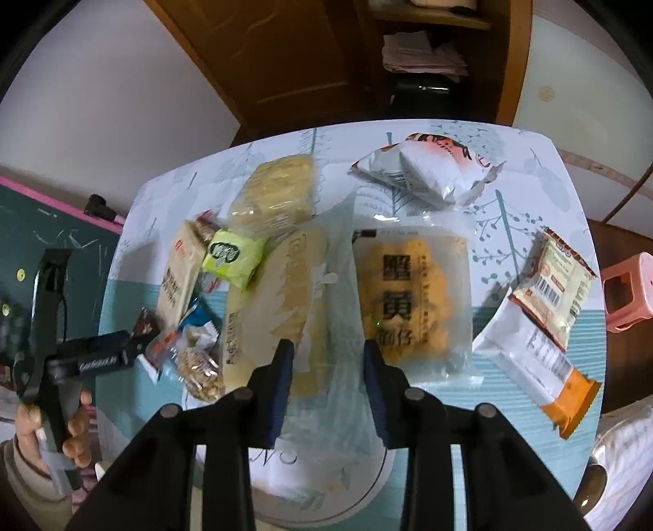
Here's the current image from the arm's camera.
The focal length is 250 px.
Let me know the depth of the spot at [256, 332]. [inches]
5.9 in
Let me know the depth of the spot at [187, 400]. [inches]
7.9 in
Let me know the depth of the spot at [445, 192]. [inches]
5.2 in
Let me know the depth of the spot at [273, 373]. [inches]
3.4 in
